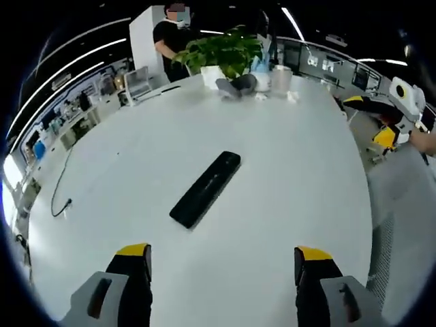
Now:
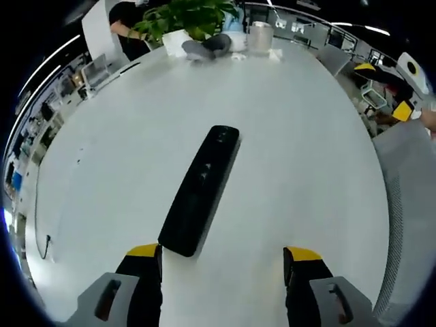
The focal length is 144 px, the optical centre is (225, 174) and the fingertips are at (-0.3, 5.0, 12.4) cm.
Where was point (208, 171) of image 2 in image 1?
[214, 179]
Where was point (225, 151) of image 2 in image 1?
[229, 169]
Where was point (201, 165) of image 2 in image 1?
[211, 174]
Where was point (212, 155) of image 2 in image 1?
[219, 170]
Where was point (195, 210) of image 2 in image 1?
[200, 200]
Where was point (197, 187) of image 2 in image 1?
[206, 187]
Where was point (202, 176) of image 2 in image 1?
[209, 181]
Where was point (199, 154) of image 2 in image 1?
[210, 168]
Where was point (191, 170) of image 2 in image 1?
[202, 176]
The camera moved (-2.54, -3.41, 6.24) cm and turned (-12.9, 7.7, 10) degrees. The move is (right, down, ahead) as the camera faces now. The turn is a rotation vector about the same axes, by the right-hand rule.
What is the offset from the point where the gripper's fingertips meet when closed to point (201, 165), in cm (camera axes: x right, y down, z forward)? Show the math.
Same point in image 1: (211, 174)
Lens distortion: small
Without the rotation = (211, 174) rotated by (12.9, -7.7, -10) degrees = (188, 145)
Disparity in y = 145 - 165 = -20 px
Pixels from centre = 145 - 174 = -29 px
Depth = (focal length * move down - pixels from centre * move ahead) / disparity = (144 * (-3.41) - (-29) * 6.24) / (-20) = (-491.04 - (-180.96)) / (-20) = -310.08 / (-20) = 15.5 cm
Right of the camera = (x - centre x) * depth / focal length = (201 - 225) * 15.5 / 144 = -2.6 cm
Down from the camera = (y - centre y) * depth / focal length = (165 - 174) * 15.5 / 144 = -1.0 cm
From the fingertips = (right, down, depth) - fingertips = (-2.6, -1.0, 15.5) - (-0.3, 5.0, 12.4) = (-2.3, -6.0, 3.1) cm
If I closed now, would that point be between the fingertips? no
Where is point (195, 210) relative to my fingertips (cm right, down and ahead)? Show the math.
Same point in image 1: (200, 200)
Lens distortion: small
Without the rotation = (200, 200) rotated by (12.9, -7.7, -10) degrees = (182, 173)
Disparity in y = 173 - 210 = -37 px
Pixels from centre = 173 - 174 = -1 px
Depth = (focal length * move down - pixels from centre * move ahead) / disparity = (144 * (-3.41) - (-1) * 6.24) / (-37) = (-491.04 - (-6.24)) / (-37) = -484.8 / (-37) = 13.1 cm
Right of the camera = (x - centre x) * depth / focal length = (195 - 225) * 13.1 / 144 = -2.7 cm
Down from the camera = (y - centre y) * depth / focal length = (210 - 174) * 13.1 / 144 = 3.3 cm
From the fingertips = (right, down, depth) - fingertips = (-2.7, 3.3, 13.1) - (-0.3, 5.0, 12.4) = (-2.4, -1.7, 0.7) cm
If I closed now, would that point be between the fingertips? maybe
